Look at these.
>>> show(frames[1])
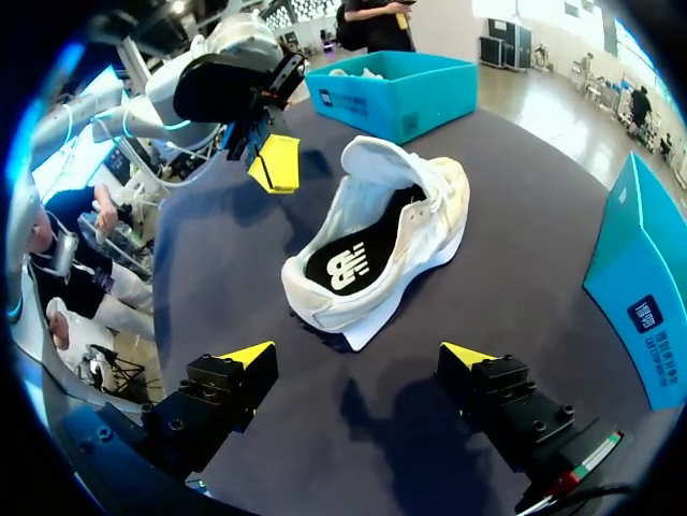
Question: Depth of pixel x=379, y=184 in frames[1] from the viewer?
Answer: ~223 mm

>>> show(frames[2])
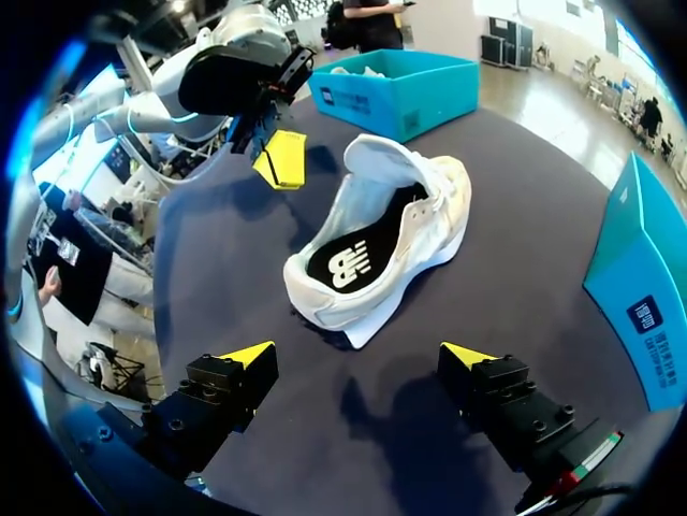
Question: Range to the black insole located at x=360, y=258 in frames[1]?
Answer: ~226 mm

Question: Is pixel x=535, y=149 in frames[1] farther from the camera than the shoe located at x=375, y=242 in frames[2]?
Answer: yes

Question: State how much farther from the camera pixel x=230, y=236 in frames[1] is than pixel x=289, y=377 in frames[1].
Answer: ~143 mm

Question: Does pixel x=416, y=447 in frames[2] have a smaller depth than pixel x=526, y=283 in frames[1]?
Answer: yes

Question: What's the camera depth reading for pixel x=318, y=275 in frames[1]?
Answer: ~202 mm

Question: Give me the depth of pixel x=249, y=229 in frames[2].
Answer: ~374 mm

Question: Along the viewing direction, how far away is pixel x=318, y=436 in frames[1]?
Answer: ~198 mm

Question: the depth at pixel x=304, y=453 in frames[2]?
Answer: ~188 mm

